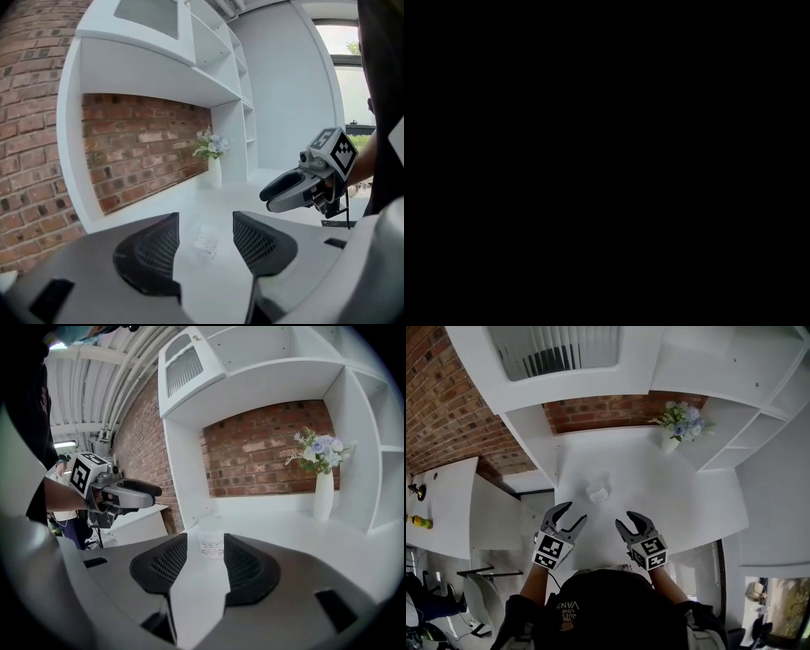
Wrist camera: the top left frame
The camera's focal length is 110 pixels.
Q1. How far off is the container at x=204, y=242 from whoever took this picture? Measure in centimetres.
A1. ~21.2 centimetres

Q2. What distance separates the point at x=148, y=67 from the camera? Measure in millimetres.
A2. ~230 millimetres

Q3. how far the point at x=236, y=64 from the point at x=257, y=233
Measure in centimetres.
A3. ~98.2 centimetres

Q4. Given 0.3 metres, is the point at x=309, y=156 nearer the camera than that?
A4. Yep

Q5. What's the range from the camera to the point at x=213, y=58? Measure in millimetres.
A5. ~554 millimetres

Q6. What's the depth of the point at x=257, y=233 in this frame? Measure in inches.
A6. ~2.4 inches

